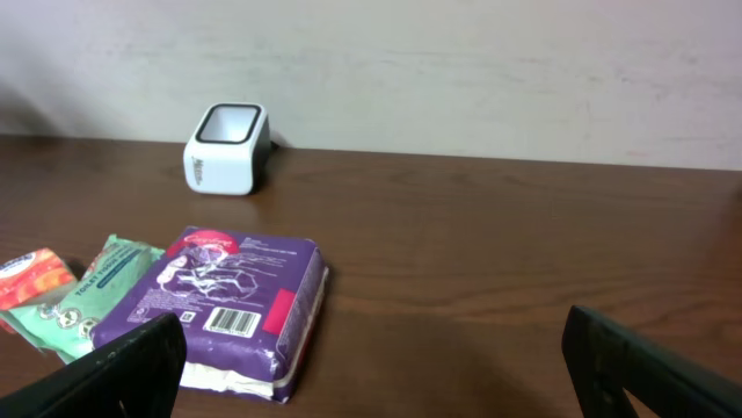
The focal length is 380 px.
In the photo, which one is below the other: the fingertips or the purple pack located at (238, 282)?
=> the fingertips
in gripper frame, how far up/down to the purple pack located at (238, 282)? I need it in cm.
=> down by 8.6 cm
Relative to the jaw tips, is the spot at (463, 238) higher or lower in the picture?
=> higher
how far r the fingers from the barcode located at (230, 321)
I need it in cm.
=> approximately 16.8 cm
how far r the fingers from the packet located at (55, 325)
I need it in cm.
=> approximately 26.9 cm
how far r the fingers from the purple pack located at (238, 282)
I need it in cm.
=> approximately 19.1 cm
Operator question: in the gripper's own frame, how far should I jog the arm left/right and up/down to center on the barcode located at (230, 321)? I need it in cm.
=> left by 8.7 cm, down by 9.1 cm
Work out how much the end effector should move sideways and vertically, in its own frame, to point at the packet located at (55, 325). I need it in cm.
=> left by 21.3 cm, down by 10.7 cm
